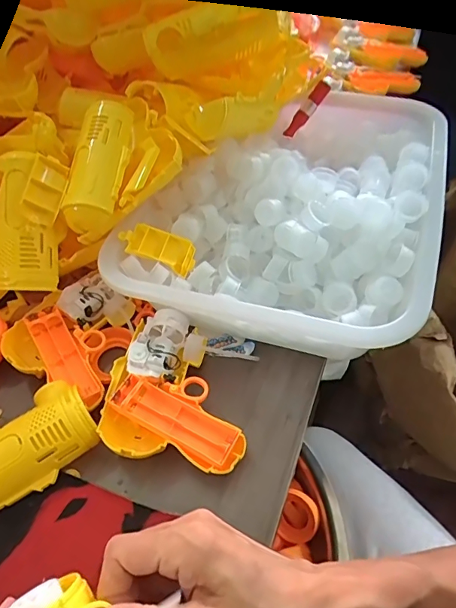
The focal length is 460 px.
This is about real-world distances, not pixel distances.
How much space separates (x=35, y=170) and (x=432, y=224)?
0.371m

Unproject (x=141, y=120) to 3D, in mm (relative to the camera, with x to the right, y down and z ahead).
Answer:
(-89, -188, 468)

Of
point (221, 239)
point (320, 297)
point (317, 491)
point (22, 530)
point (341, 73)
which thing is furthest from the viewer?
point (341, 73)

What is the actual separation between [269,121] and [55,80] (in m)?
0.258

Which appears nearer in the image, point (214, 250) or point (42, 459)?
point (42, 459)

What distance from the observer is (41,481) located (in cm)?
37.5

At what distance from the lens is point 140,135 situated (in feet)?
1.504

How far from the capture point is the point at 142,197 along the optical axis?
1.415ft

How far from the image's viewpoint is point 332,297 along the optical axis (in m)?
0.421

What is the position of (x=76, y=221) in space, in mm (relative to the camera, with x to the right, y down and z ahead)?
(-143, -78, 432)

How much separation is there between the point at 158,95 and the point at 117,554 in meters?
0.418

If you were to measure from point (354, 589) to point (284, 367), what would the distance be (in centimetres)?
21.5

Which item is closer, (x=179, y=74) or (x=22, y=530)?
(x=22, y=530)

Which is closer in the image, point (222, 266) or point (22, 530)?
point (22, 530)

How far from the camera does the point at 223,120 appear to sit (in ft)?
1.516

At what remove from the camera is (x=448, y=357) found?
56.2 cm

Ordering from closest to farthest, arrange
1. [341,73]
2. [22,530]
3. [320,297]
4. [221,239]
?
[22,530] → [320,297] → [221,239] → [341,73]

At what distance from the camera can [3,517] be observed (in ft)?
1.205

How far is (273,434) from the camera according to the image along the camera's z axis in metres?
0.397

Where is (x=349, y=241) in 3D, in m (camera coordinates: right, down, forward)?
(0.122, -0.062, 0.460)

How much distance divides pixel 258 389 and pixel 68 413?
0.168 meters

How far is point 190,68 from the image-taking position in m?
0.502

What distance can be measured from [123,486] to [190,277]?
0.196 meters
